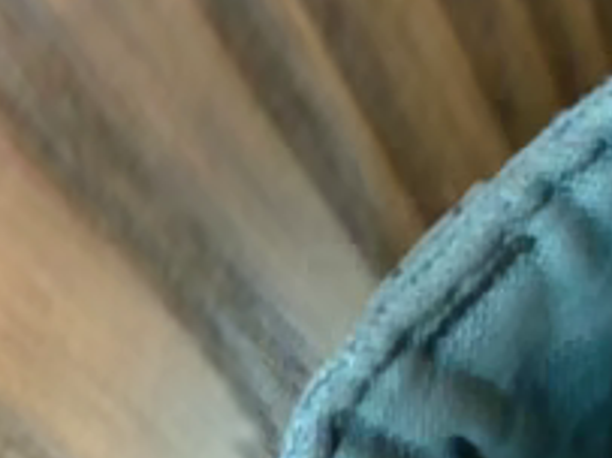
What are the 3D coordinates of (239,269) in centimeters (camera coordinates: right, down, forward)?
(-0.6, 0.4, 10.2)

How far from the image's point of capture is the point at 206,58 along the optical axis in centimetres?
8.9

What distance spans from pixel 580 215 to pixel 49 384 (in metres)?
0.062

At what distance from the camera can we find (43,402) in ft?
0.374

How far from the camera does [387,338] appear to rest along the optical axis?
8.5 cm

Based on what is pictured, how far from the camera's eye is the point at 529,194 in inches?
3.32

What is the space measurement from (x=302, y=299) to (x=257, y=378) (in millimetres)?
12

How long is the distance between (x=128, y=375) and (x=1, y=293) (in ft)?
0.052

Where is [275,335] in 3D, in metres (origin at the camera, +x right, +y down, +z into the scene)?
(-0.003, 0.012, 0.107)

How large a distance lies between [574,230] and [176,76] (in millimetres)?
38

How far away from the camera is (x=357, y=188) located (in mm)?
96

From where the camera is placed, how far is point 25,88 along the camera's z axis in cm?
9.2

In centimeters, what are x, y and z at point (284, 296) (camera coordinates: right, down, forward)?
(-0.2, 0.7, 10.4)

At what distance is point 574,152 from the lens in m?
0.084

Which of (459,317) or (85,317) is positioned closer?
(459,317)

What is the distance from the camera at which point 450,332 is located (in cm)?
8.6

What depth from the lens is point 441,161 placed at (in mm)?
94
